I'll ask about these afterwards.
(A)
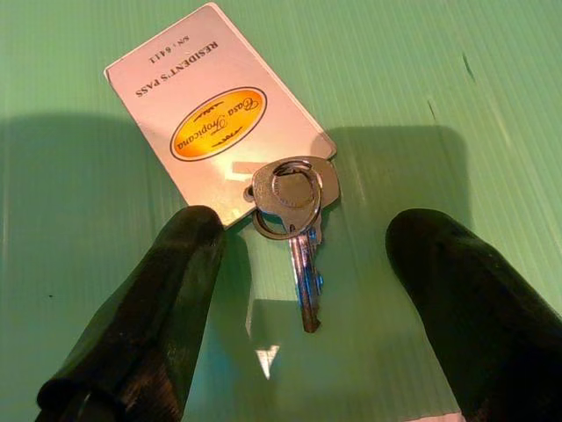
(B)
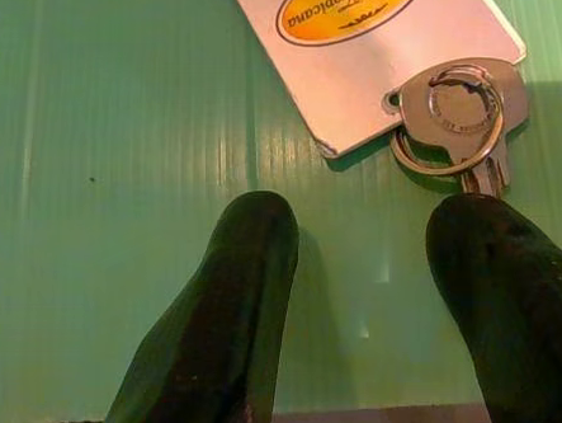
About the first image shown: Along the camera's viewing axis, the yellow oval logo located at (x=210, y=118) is 120 millimetres out.
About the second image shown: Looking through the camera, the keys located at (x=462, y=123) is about 101 millimetres away.
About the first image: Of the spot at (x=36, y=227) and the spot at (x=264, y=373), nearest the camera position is the spot at (x=264, y=373).
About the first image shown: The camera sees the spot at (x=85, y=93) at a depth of 133 millimetres.
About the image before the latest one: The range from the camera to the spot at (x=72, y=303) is 114 millimetres.
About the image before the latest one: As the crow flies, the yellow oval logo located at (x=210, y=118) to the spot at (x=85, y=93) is 53 millimetres.
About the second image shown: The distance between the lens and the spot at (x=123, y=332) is 118 millimetres.
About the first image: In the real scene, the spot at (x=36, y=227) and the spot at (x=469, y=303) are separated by 134 millimetres, point to point.
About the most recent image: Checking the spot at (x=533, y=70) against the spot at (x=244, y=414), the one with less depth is the spot at (x=244, y=414).
